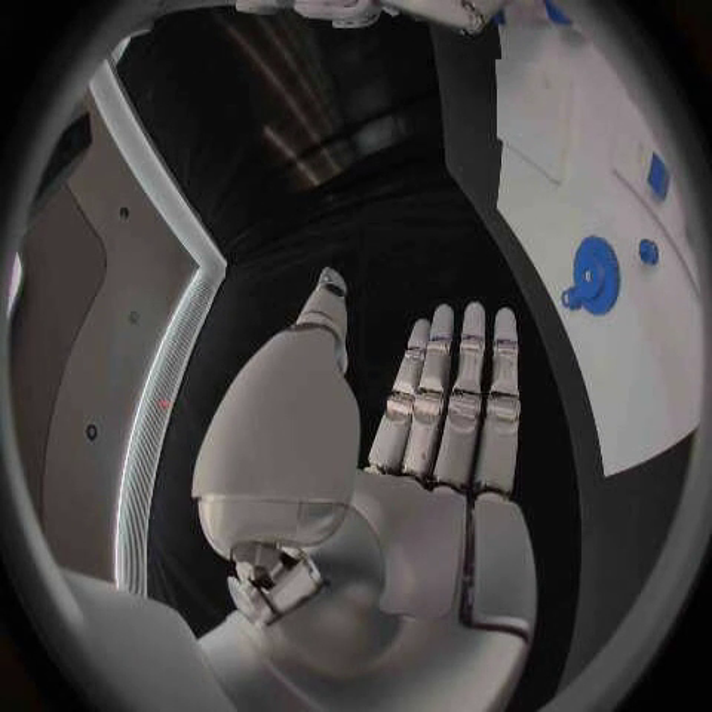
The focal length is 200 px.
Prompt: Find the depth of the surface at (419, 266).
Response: 889 mm

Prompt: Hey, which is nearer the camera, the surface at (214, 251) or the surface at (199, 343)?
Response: the surface at (199, 343)

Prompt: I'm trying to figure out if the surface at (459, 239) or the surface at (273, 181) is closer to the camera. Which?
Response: the surface at (459, 239)

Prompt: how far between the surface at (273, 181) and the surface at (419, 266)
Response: 1119 mm

